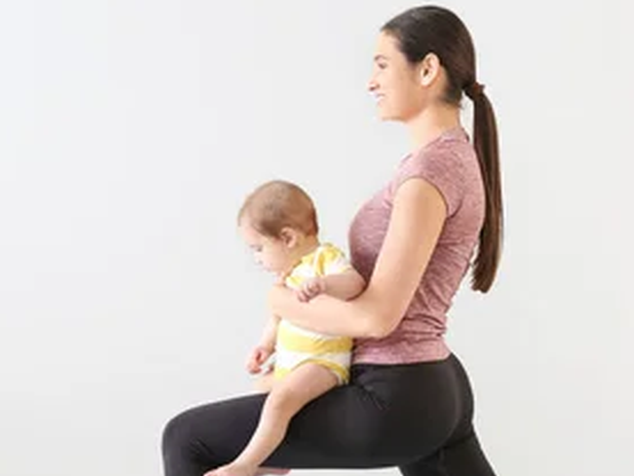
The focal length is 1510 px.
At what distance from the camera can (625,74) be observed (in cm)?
421

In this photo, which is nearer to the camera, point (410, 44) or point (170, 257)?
point (410, 44)

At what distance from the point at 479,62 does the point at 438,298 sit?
1.52 metres

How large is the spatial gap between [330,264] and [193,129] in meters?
1.53

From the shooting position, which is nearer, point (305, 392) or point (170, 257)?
point (305, 392)

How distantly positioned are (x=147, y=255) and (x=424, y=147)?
160 cm

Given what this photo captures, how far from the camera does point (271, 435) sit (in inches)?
107

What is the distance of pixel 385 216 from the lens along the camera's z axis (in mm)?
2771

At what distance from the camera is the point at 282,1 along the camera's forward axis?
4.19 m

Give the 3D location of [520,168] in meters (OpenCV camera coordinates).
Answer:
(0.57, -0.19, 4.21)

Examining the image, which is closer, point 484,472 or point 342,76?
point 484,472

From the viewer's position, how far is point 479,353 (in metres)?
4.20

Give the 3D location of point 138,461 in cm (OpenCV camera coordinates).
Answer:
(-50, 62, 420)

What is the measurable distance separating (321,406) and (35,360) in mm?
1657

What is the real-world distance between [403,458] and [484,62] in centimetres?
172

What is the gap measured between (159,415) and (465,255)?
1632 mm

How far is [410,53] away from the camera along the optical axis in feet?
9.08

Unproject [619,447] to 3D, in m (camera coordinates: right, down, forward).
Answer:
(0.85, 0.59, 4.23)

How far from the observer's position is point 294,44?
13.8ft

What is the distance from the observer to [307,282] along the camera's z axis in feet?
8.82

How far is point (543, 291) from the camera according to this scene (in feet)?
13.8
